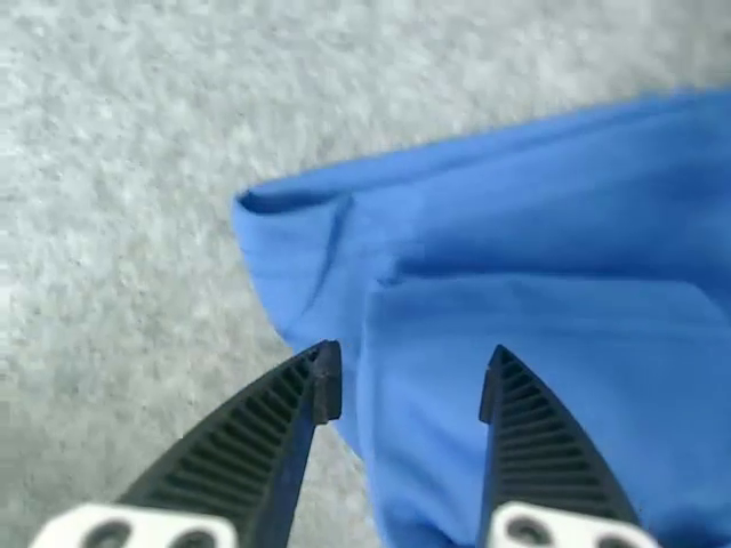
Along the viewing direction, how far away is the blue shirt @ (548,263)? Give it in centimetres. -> approx. 15.6 centimetres
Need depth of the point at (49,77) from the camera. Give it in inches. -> approx. 5.7 inches
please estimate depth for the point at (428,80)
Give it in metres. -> approx. 0.142 metres
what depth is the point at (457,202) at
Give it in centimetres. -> approx. 15.1 centimetres
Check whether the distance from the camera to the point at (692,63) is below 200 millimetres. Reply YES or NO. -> YES
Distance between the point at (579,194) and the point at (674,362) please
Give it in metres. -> approx. 0.060 metres
